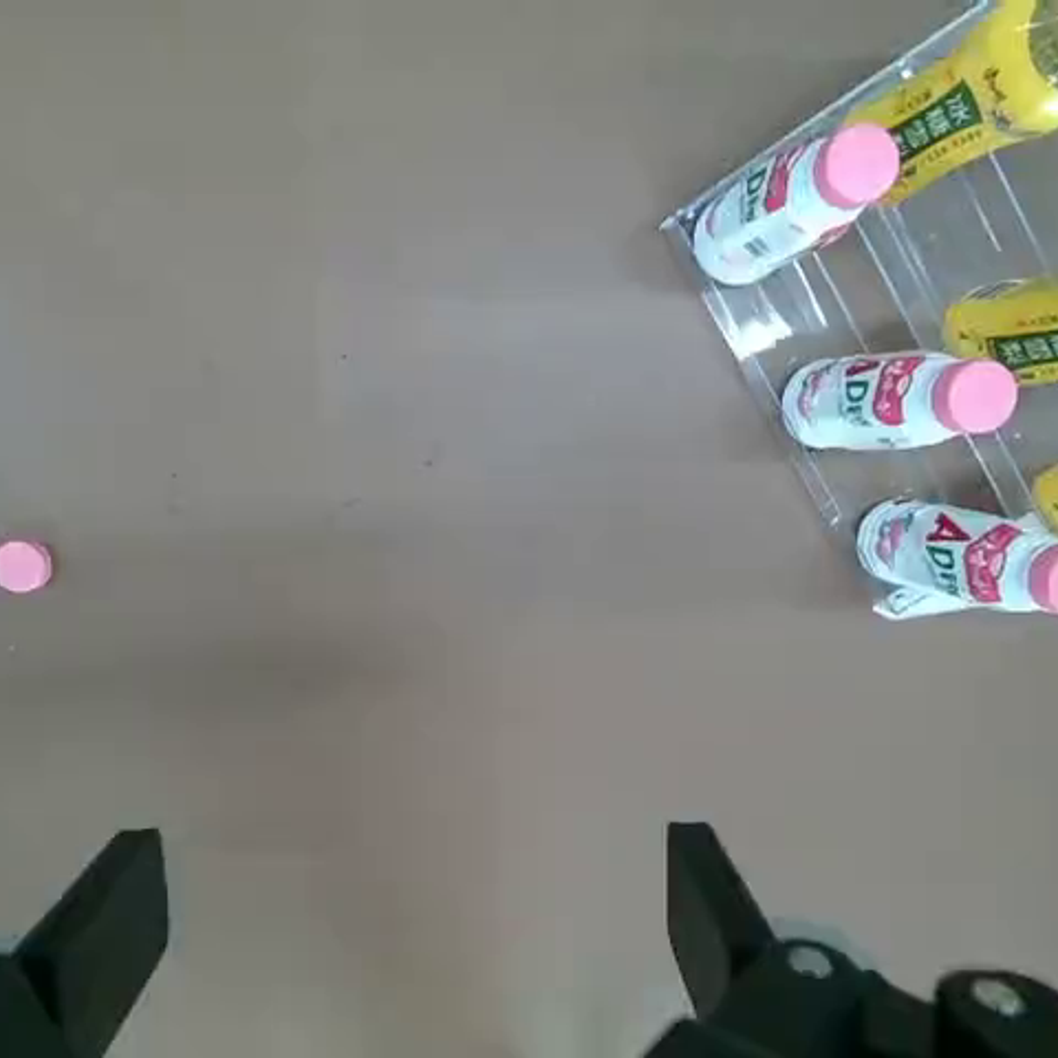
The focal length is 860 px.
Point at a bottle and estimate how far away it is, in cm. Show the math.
Pixel: (904, 397)
Opposite edges: (896, 354), (902, 449)
Size in pixels = √((902 - 896)² + (449 - 354)²) = 95 px
True size ≈ 5.7 cm
Depth = focal length × true size / size in pixels = 860 × 5.7 / 95 = 51.6 cm
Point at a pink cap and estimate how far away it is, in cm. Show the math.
Pixel: (856, 170)
Opposite edges: (816, 166), (900, 166)
Size in pixels = 900 - 816 = 84 px
True size ≈ 4.3 cm
Depth = focal length × true size / size in pixels = 860 × 4.3 / 84 = 44.0 cm
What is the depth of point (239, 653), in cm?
65.2
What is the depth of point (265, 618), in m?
0.649
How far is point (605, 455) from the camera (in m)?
0.645
